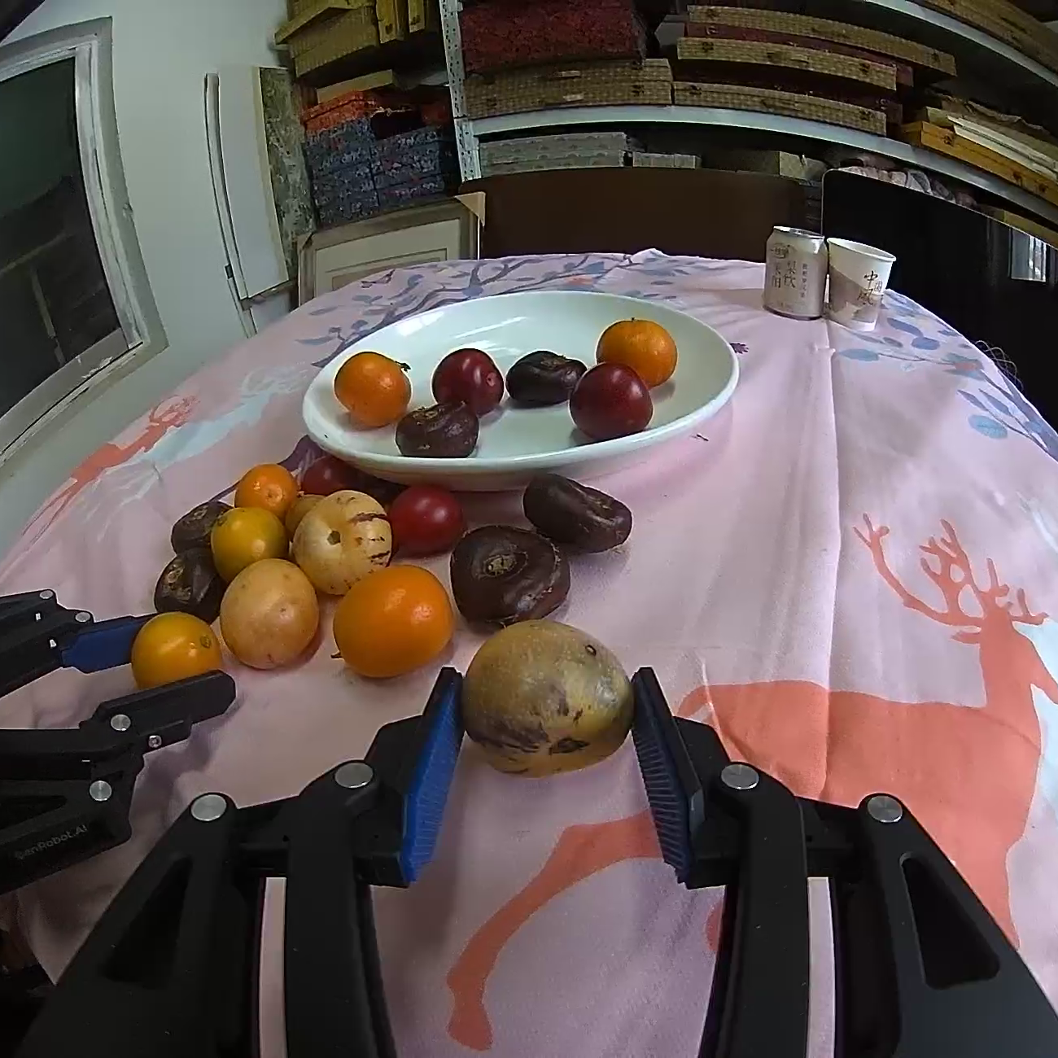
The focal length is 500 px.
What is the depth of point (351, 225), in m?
1.193
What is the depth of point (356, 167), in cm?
114.9
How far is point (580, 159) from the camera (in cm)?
100.0
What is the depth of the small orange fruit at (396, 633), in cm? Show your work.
True size: about 3.4 cm
Opposite edges: (374, 572), (410, 671)
Apparent size = sqrt((410 - 374)^2 + (671 - 572)^2) = 105 px
Depth = focal length * true size / apparent size = 500 * 3.4 / 105 = 16.2 cm
